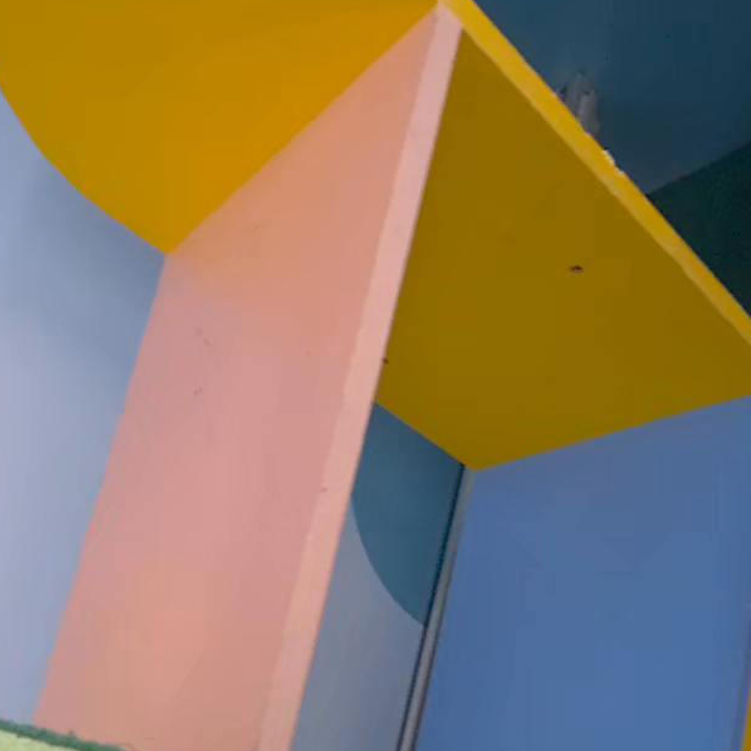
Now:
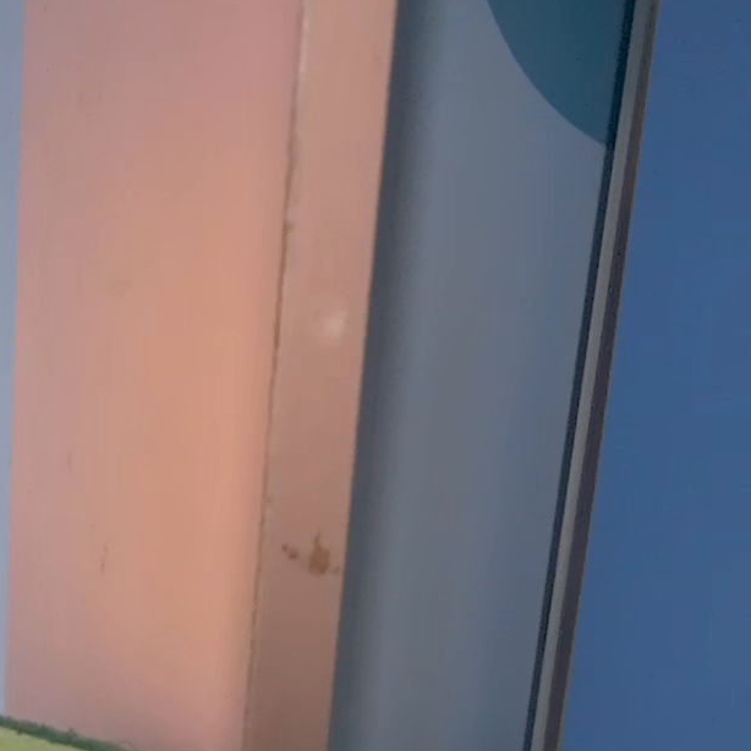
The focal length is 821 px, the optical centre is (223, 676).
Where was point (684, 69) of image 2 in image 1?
[459, 616]
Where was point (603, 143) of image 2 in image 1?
[421, 623]
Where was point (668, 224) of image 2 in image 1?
[444, 703]
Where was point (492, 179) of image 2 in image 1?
[346, 633]
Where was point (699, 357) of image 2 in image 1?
out of view
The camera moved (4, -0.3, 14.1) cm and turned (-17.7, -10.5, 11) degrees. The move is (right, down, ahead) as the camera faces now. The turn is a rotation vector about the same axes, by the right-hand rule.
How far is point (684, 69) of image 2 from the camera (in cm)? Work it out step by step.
Match in image 1: (459, 616)
Lens distortion: small, but non-square pixels can throw off triangulation
Estimated depth: about 34.2 cm
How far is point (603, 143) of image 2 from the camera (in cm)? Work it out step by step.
Match in image 1: (421, 623)
Lens distortion: small, but non-square pixels can throw off triangulation
Estimated depth: about 45.7 cm
